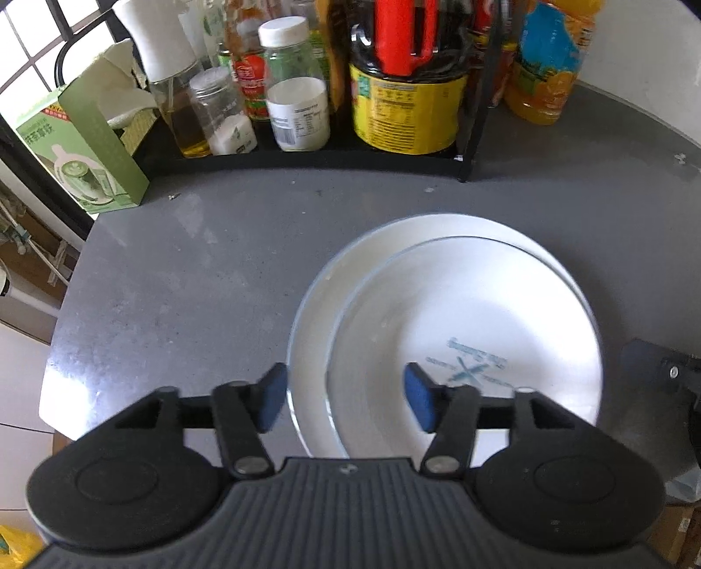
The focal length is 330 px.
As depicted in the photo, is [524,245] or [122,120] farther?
[122,120]

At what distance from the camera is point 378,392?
19.0 cm

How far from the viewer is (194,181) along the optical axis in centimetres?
29.6

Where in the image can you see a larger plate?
(316, 307)

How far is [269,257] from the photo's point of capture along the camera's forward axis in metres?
0.254

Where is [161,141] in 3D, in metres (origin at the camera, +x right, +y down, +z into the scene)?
(-0.230, -0.186, 0.324)

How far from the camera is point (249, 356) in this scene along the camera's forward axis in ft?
0.728

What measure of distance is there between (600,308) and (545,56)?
265 mm

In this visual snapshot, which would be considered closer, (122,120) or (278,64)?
(278,64)

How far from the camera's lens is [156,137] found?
32.9cm

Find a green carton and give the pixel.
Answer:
(83, 145)

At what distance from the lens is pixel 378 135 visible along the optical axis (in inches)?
9.77

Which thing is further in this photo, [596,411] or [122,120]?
[122,120]

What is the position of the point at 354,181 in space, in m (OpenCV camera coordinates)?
(0.006, -0.099, 0.281)

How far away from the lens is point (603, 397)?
0.622ft

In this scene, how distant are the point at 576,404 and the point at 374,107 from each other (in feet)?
0.850

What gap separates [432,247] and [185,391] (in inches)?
8.03

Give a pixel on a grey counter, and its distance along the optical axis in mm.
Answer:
[184, 285], 248 mm

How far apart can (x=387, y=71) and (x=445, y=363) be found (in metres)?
0.206

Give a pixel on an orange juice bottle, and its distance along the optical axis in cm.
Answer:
(548,66), 23.4 cm

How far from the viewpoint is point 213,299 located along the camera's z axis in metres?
0.241

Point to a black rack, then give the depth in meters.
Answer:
(471, 145), 0.235 meters

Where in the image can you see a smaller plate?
[473,333]
